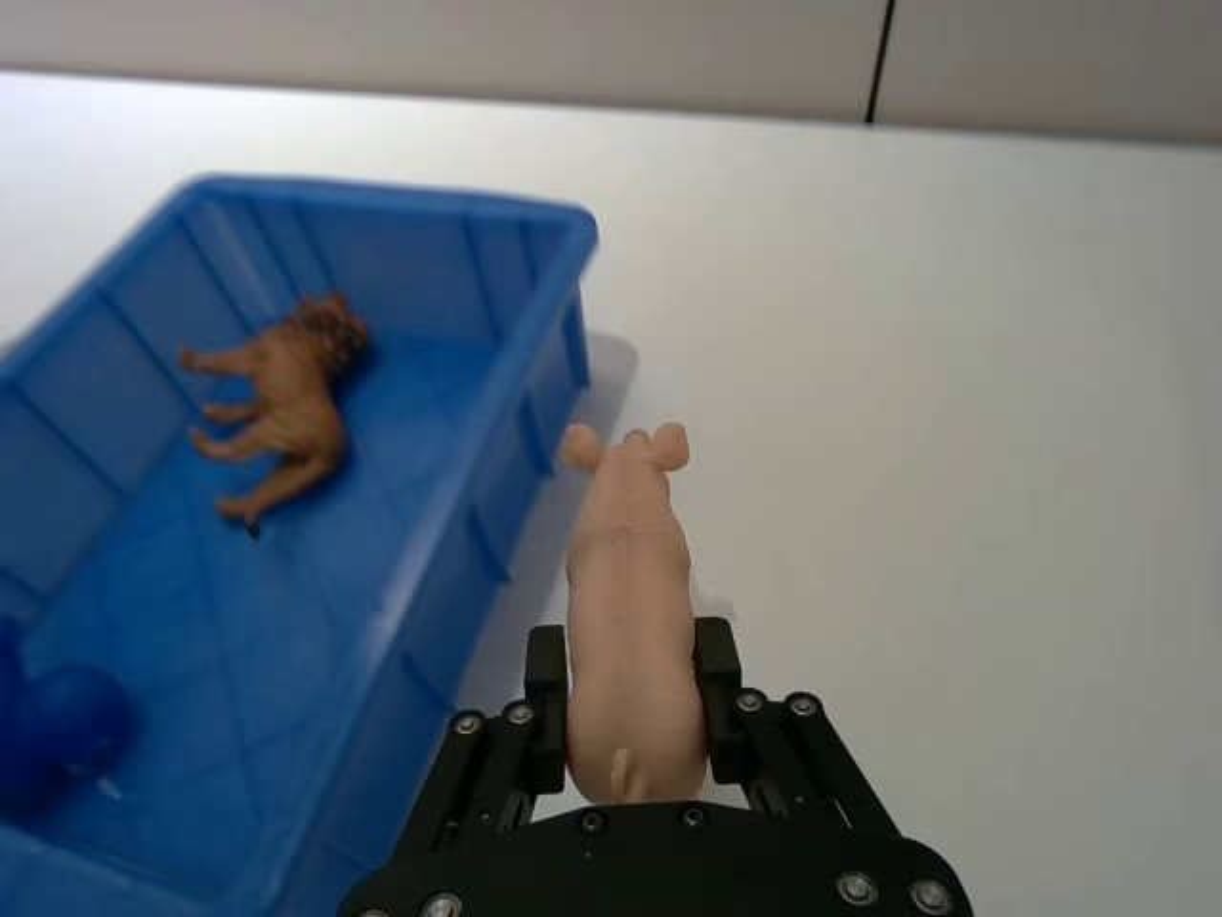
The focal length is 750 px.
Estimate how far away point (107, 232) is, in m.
0.414
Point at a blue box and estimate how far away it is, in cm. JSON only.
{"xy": [485, 488], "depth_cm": 22.6}
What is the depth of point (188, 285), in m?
0.302
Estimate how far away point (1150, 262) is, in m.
0.328
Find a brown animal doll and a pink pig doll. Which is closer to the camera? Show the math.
Brown animal doll: pixel (289, 402), depth ≈ 28.3 cm
Pink pig doll: pixel (631, 604), depth ≈ 15.9 cm
Comparison: 15.9 < 28.3
Closer to the camera: pink pig doll
